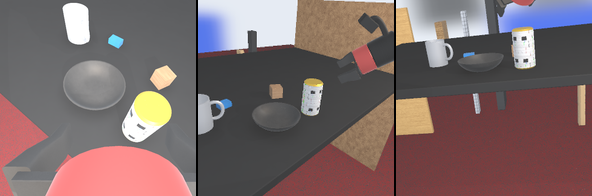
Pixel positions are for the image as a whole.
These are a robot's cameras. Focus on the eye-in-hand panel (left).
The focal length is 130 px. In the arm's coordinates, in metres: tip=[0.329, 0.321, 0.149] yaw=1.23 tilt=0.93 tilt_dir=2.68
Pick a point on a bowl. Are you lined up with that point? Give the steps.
Bowl: pixel (94, 85)
Where the gripper would land, going straight down: (104, 158)
Gap right in the picture ≈ -0.039 m
Gap up in the picture ≈ 0.185 m
Picture right, in the arm's axes = (cos(yaw), sin(yaw)) = (cos(1.23), sin(1.23)) = (0.334, 0.942)
Picture up, in the arm's axes = (-sin(yaw), cos(yaw)) = (-0.942, 0.334)
Move = gap right × picture right + gap up × picture up = -0.039 × (0.334, 0.942) + 0.185 × (-0.942, 0.334) = (-0.187, 0.025) m
New position = tip + move = (0.329, 0.321) + (-0.187, 0.025) = (0.142, 0.346) m
Length of the move = √((-0.187)² + 0.025²) = 0.189 m
Lined up (within 0.02 m)? 0.189 ≥ 0.02, so no
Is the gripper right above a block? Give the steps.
Block: pixel (162, 77)
Where the gripper would land, going straight down: (104, 158)
Gap right in the picture ≈ 0.145 m
Gap up in the picture ≈ 0.203 m
Picture right, in the arm's axes = (cos(yaw), sin(yaw)) = (cos(1.23), sin(1.23)) = (0.334, 0.942)
Picture up, in the arm's axes = (-sin(yaw), cos(yaw)) = (-0.942, 0.334)
Move = gap right × picture right + gap up × picture up = 0.145 × (0.334, 0.942) + 0.203 × (-0.942, 0.334) = (-0.143, 0.204) m
New position = tip + move = (0.329, 0.321) + (-0.143, 0.204) = (0.186, 0.525) m
Length of the move = √((-0.143)² + 0.204²) = 0.249 m
Lined up (within 0.02 m)? 0.249 ≥ 0.02, so no
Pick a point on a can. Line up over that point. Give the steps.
Can: pixel (146, 116)
Where the gripper would land, going straight down: (104, 158)
Gap right in the picture ≈ 0.055 m
Gap up in the picture ≈ 0.049 m
Picture right, in the arm's axes = (cos(yaw), sin(yaw)) = (cos(1.23), sin(1.23)) = (0.334, 0.942)
Picture up, in the arm's axes = (-sin(yaw), cos(yaw)) = (-0.942, 0.334)
Move = gap right × picture right + gap up × picture up = 0.055 × (0.334, 0.942) + 0.049 × (-0.942, 0.334) = (-0.028, 0.068) m
New position = tip + move = (0.329, 0.321) + (-0.028, 0.068) = (0.301, 0.389) m
Length of the move = √((-0.028)² + 0.068²) = 0.074 m
Already lined up (within 0.02 m)? 0.074 ≥ 0.02, so no
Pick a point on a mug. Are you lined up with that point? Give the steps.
Mug: pixel (77, 22)
Where the gripper would land, going straight down: (104, 158)
Gap right in the picture ≈ -0.105 m
Gap up in the picture ≈ 0.349 m
Picture right, in the arm's axes = (cos(yaw), sin(yaw)) = (cos(1.23), sin(1.23)) = (0.334, 0.942)
Picture up, in the arm's axes = (-sin(yaw), cos(yaw)) = (-0.942, 0.334)
Move = gap right × picture right + gap up × picture up = -0.105 × (0.334, 0.942) + 0.349 × (-0.942, 0.334) = (-0.364, 0.018) m
New position = tip + move = (0.329, 0.321) + (-0.364, 0.018) = (-0.035, 0.339) m
Length of the move = √((-0.364)² + 0.018²) = 0.364 m
Lined up (within 0.02 m)? 0.364 ≥ 0.02, so no
